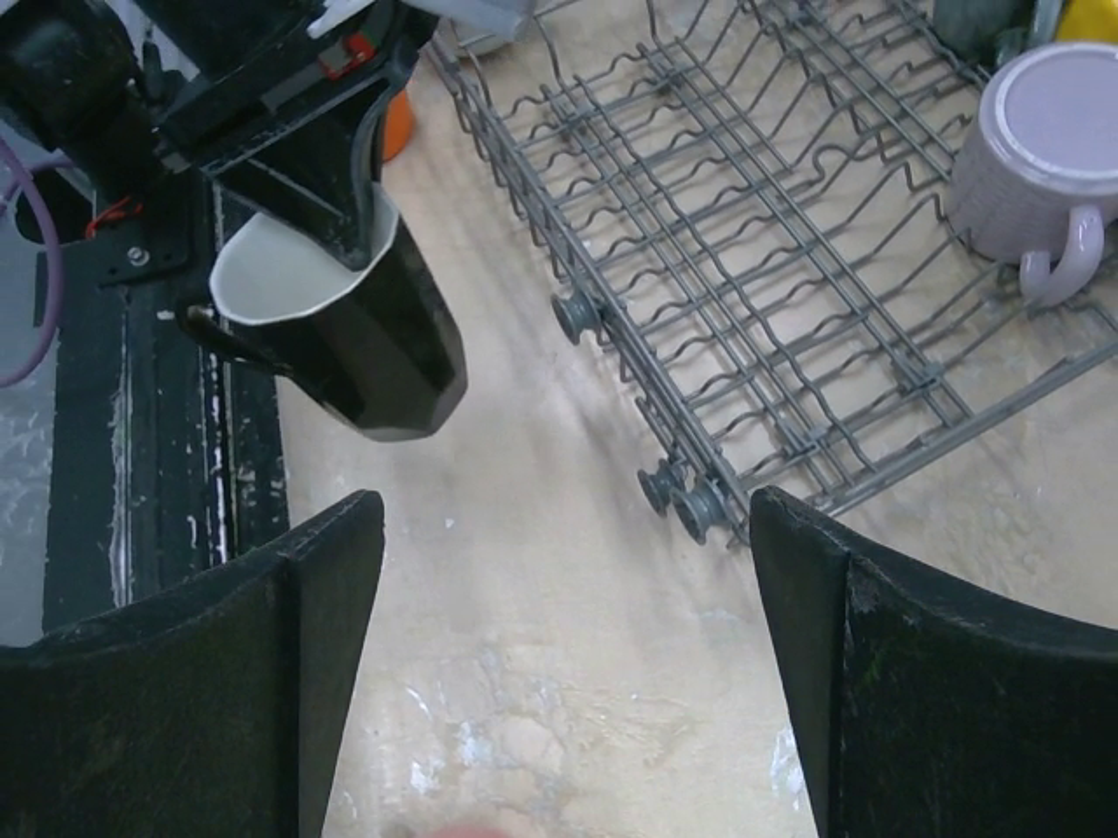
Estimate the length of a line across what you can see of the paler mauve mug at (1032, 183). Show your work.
Real span ≈ 13.7 cm
Endpoints: (1032, 53), (1032, 301)
Span in pixels = 301 - 53 = 248 px
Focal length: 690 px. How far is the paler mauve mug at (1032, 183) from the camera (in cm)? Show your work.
Distance from the camera = focal length × real span / span in pixels = 690 × 13.7 / 248 = 38.1 cm
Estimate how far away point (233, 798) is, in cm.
8.3
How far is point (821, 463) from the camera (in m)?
0.402
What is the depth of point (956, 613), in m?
0.079
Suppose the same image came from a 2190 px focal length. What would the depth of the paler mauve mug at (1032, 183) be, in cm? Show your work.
Distance from the camera = focal length × real span / span in pixels = 2190 × 13.7 / 248 = 121.0 cm
